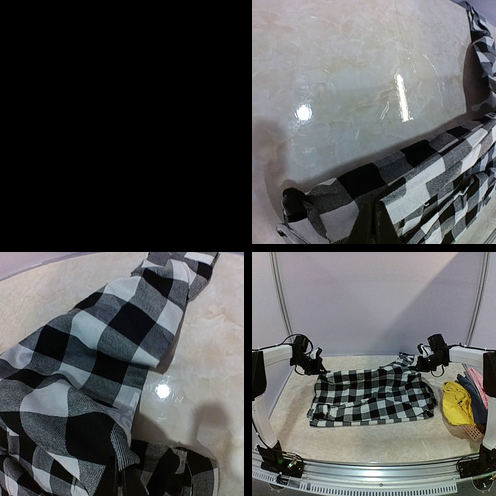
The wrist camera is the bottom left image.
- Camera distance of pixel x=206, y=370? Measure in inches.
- around 7 in
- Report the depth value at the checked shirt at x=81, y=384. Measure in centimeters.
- around 18 cm
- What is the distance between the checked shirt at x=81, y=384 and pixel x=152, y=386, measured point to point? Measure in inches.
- around 3 in
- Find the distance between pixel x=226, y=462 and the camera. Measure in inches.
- around 6 in
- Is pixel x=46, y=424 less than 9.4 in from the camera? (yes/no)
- yes
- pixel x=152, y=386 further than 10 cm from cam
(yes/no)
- yes
